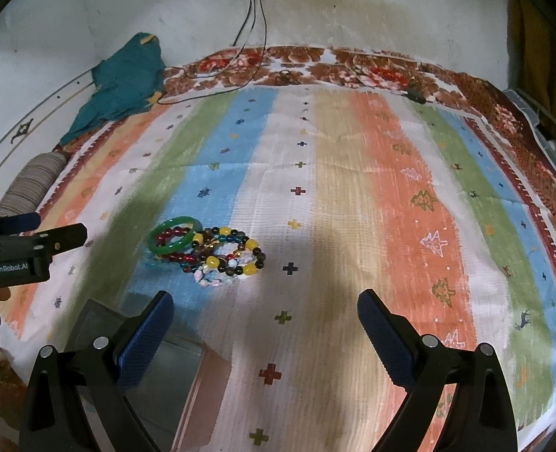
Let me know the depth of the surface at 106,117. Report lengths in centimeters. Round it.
About 63cm.

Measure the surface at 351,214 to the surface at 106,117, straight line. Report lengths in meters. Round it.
About 0.91m.

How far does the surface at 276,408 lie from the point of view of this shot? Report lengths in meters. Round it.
About 0.15m.

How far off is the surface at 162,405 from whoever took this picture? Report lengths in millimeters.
About 104mm.

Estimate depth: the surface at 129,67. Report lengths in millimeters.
About 688mm.

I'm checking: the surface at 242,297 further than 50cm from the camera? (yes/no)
No.

